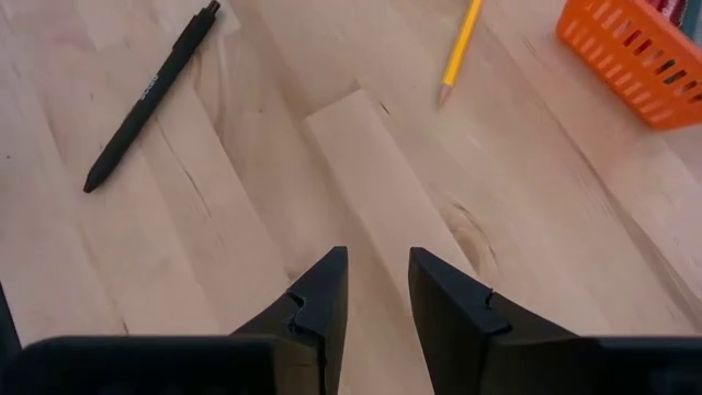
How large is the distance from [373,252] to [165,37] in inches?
7.71

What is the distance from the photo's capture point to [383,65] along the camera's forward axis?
0.736ft

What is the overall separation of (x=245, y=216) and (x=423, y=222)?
102 millimetres

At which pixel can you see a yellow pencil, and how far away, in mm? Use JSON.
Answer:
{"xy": [461, 49], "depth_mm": 219}

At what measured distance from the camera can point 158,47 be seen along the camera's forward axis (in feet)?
0.77

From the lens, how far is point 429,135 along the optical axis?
21.4cm

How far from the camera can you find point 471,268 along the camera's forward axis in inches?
7.71

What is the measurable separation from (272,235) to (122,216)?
0.298ft

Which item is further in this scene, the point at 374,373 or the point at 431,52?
the point at 431,52

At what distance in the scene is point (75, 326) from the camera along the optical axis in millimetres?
196

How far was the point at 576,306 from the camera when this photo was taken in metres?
0.19

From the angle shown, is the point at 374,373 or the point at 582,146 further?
the point at 582,146

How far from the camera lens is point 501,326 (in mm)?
62

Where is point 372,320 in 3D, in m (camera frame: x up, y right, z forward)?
(-0.064, 0.013, 0.192)

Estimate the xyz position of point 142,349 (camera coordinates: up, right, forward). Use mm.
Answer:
(-15, -21, 35)

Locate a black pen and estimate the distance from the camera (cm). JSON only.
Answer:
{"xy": [148, 100], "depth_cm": 21.9}

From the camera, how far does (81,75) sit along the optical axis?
9.11 inches

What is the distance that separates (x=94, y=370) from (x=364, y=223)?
0.561 ft

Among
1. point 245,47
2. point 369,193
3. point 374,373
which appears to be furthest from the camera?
point 245,47
